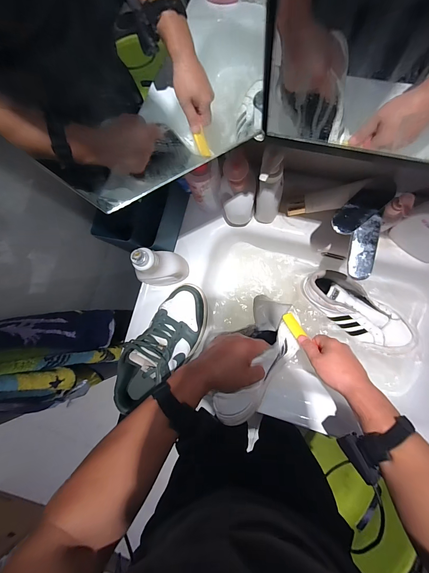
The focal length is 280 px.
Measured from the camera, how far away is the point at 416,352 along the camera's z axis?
25.06 inches

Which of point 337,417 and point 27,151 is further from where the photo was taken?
point 337,417

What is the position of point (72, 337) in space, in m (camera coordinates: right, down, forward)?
(-0.253, 0.090, 0.492)

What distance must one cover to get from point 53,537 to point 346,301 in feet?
2.089

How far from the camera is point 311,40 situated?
1.578ft

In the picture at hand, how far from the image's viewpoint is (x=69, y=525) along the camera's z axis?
0.926ft

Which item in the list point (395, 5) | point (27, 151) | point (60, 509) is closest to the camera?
point (60, 509)

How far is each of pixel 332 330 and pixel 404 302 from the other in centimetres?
18.5

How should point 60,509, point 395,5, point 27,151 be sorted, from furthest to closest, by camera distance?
point 395,5, point 27,151, point 60,509

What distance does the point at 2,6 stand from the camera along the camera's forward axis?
40.3 cm

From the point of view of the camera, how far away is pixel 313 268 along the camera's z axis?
699 mm

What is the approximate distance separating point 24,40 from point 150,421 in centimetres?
62.2

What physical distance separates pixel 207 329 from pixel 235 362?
26.9 centimetres

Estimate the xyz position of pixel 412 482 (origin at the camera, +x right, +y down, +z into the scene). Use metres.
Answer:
(0.249, 0.246, 0.347)

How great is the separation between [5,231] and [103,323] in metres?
0.247

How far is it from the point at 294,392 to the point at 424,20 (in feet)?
2.433

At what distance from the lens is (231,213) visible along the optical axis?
549 millimetres

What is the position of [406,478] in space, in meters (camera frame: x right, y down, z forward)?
(0.245, 0.244, 0.352)

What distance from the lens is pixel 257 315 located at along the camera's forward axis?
61.3 centimetres

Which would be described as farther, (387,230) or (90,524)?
(387,230)

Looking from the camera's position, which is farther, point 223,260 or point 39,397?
point 223,260

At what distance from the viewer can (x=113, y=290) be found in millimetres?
709

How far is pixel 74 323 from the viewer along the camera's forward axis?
0.505m
